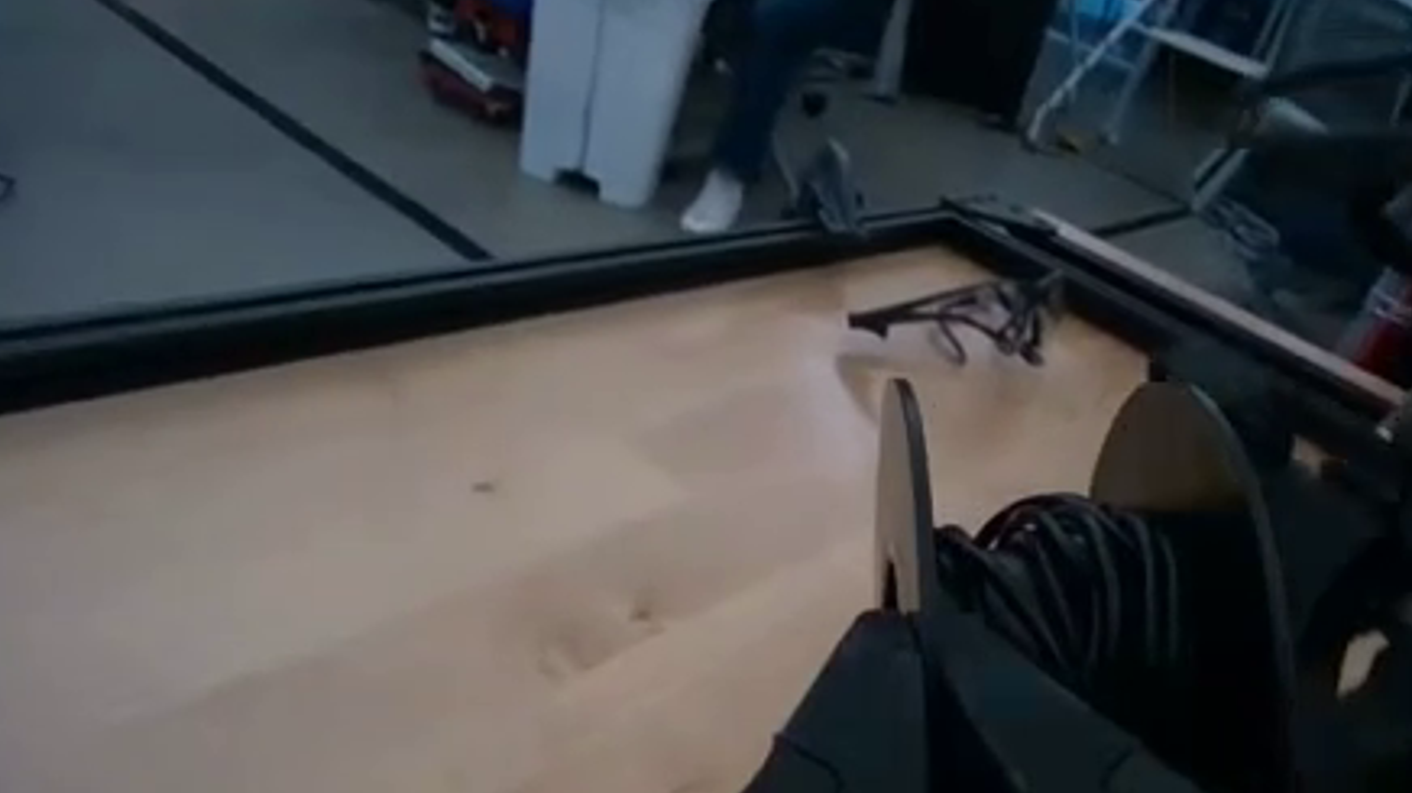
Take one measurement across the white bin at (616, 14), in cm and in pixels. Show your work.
Actual size ≈ 39.3 cm
Edge pixels: (532, 52), (683, 93)
Size in pixels = √((683 − 532)² + (93 − 52)²) = 156 px
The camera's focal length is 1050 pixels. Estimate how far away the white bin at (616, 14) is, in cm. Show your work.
Depth = focal length × actual size / size in pixels = 1050 × 39.3 / 156 = 264.5 cm
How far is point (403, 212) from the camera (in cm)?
236.0
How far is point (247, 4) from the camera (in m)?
3.32
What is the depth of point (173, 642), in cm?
24.9
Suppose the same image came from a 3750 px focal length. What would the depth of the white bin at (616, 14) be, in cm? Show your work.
Depth = focal length × actual size / size in pixels = 3750 × 39.3 / 156 = 944.7 cm
